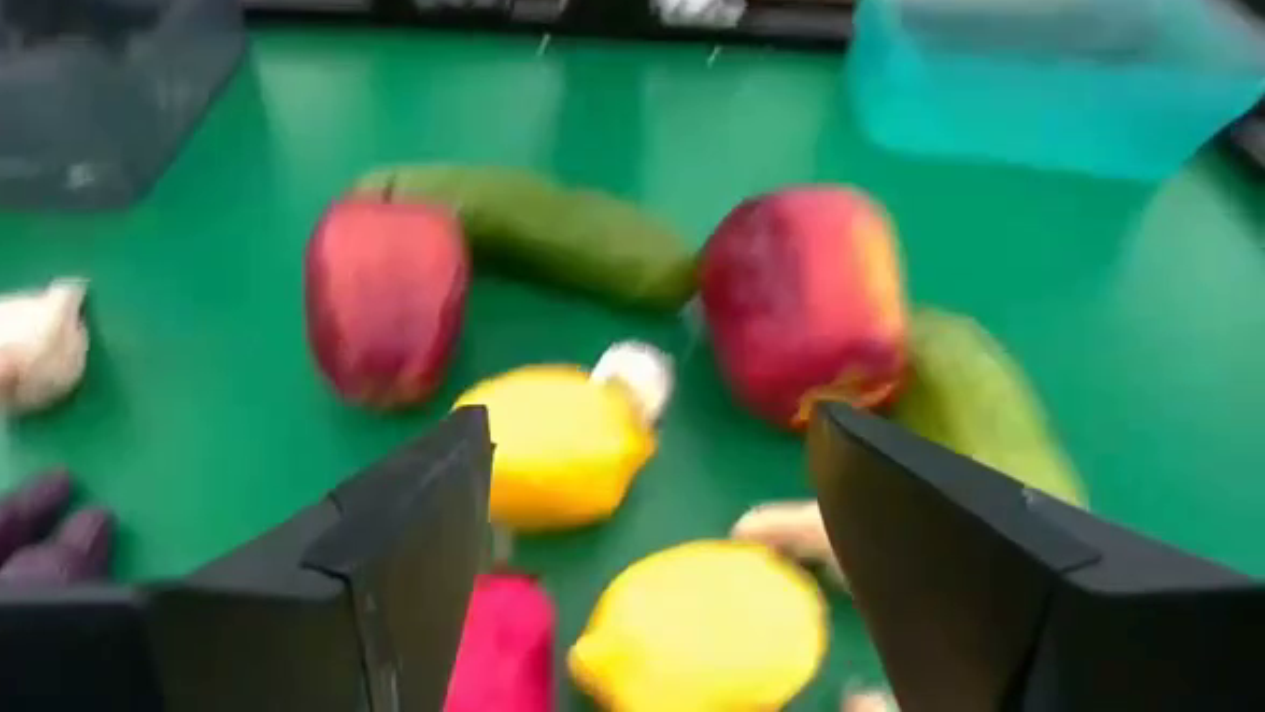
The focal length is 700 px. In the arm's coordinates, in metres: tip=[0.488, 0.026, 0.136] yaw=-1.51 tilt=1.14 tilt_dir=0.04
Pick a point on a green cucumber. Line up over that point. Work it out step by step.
Green cucumber: pixel (543, 229)
Spot straight below the gripper: (594, 681)
Error right in the image ≈ -0.020 m
Error up in the image ≈ 0.181 m
Image right, in the arm's axes = (cos(yaw), sin(yaw)) = (cos(-1.51), sin(-1.51)) = (0.061, -0.998)
Image up, in the arm's axes = (-sin(yaw), cos(yaw)) = (0.998, 0.061)
Move = error right * image right + error up * image up = -0.020 * (0.061, -0.998) + 0.181 * (0.998, 0.061) = (0.179, 0.031) m
Goal = tip + move = (0.488, 0.026) + (0.179, 0.031) = (0.667, 0.057) m
Length of the move = sqrt(0.179^2 + 0.031^2) = 0.182 m
Already lined up (within 0.02 m)? 0.182 >= 0.02, so no
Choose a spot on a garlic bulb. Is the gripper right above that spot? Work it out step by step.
Garlic bulb: pixel (18, 343)
Spot straight below the gripper: (594, 681)
Error right in the image ≈ -0.201 m
Error up in the image ≈ 0.102 m
Image right, in the arm's axes = (cos(yaw), sin(yaw)) = (cos(-1.51), sin(-1.51)) = (0.061, -0.998)
Image up, in the arm's axes = (-sin(yaw), cos(yaw)) = (0.998, 0.061)
Move = error right * image right + error up * image up = -0.201 * (0.061, -0.998) + 0.102 * (0.998, 0.061) = (0.090, 0.207) m
Goal = tip + move = (0.488, 0.026) + (0.090, 0.207) = (0.578, 0.233) m
Length of the move = sqrt(0.090^2 + 0.207^2) = 0.226 m
Lined up (within 0.02 m)? 0.226 >= 0.02, so no
